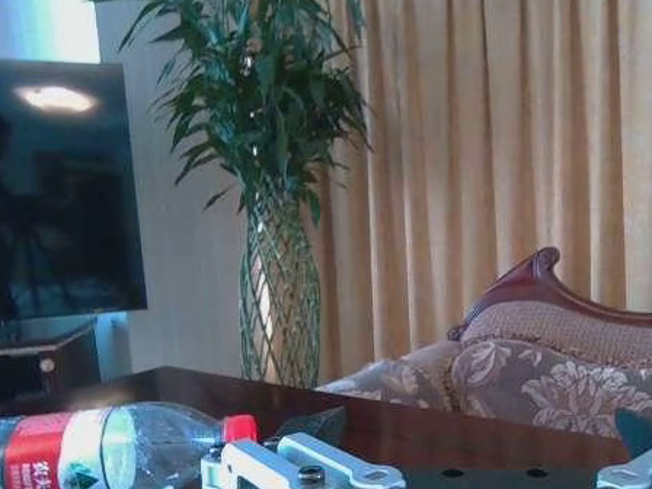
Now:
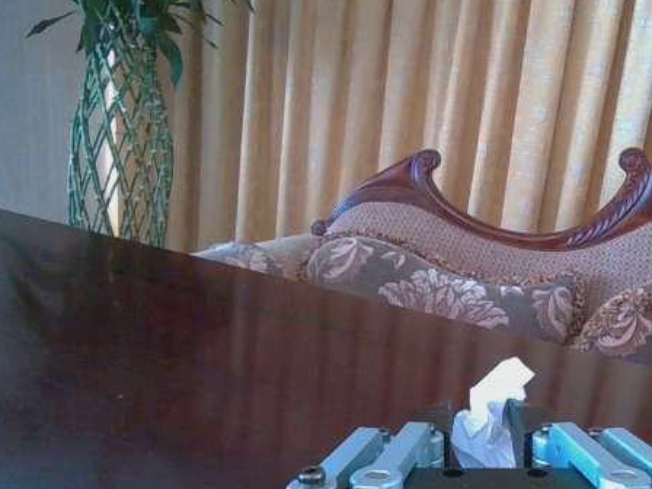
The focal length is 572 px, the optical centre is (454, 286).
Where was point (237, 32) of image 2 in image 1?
[359, 170]
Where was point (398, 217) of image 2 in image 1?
[527, 314]
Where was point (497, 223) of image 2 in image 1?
[623, 307]
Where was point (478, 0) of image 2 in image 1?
[569, 100]
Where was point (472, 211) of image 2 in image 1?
[596, 299]
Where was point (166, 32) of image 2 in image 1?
[306, 184]
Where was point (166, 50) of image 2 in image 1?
[307, 199]
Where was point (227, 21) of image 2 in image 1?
[351, 163]
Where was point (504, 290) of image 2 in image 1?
[644, 373]
